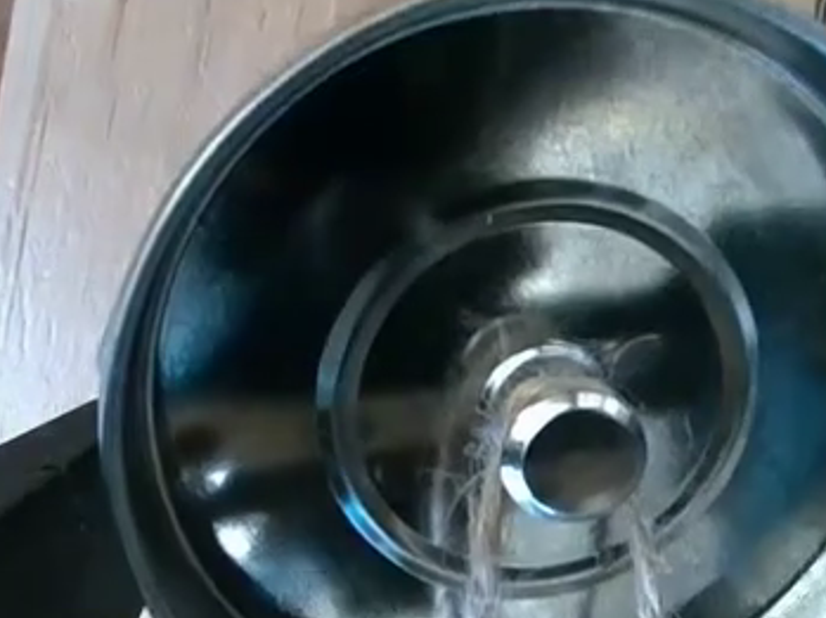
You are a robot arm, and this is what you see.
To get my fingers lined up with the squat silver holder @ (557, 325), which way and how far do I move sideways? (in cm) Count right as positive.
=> 0.5
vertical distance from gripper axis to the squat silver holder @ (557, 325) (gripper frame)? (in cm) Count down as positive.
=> -2.4
